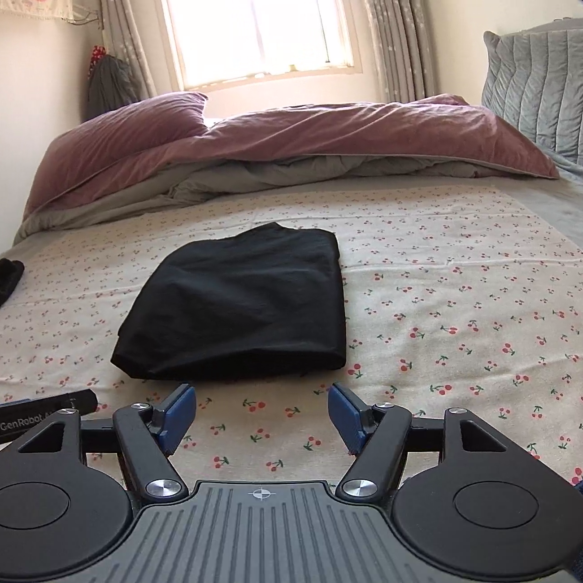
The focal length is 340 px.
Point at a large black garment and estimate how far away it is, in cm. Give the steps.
Pixel: (250, 304)
Endpoints: (129, 312), (342, 293)
Apparent span = √((342 − 129)² + (312 − 293)²) = 214 px
True span ≈ 20.6 cm
Depth = focal length × true span / apparent span = 340 × 20.6 / 214 = 32.7 cm
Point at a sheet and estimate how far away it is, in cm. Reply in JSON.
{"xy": [475, 306], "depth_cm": 29.1}
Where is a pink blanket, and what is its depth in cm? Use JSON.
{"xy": [440, 126], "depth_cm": 63.6}
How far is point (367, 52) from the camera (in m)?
1.725
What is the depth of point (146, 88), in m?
1.889
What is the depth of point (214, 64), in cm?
199.1
